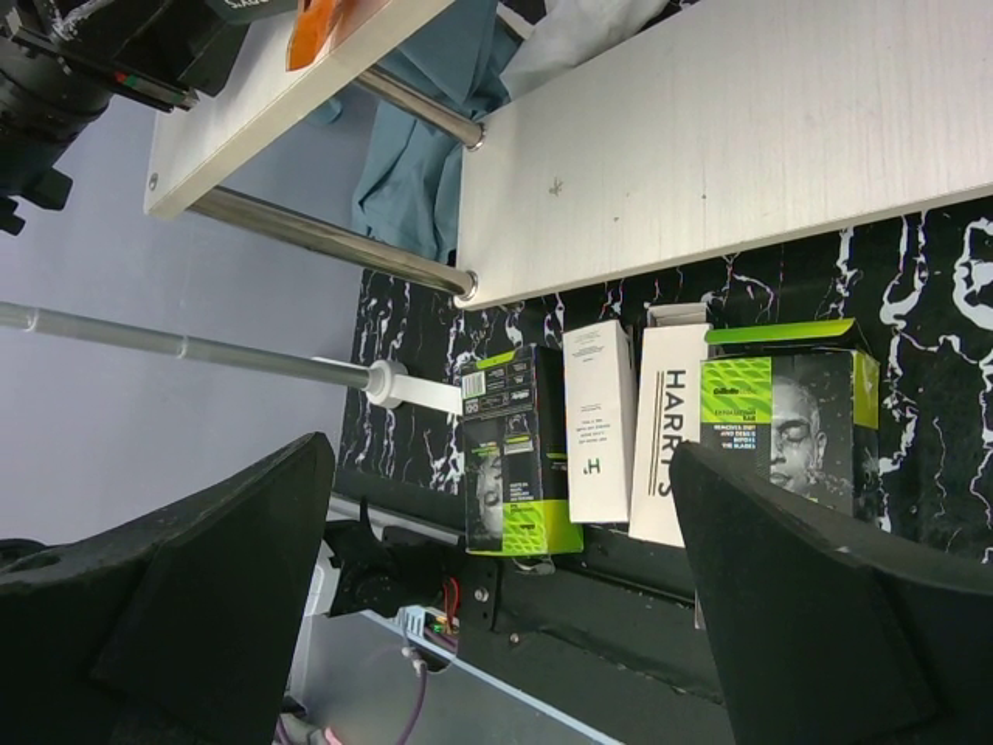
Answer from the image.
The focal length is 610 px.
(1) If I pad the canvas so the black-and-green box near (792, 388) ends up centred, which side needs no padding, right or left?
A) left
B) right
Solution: A) left
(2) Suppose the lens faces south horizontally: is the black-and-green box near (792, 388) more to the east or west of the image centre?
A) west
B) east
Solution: A) west
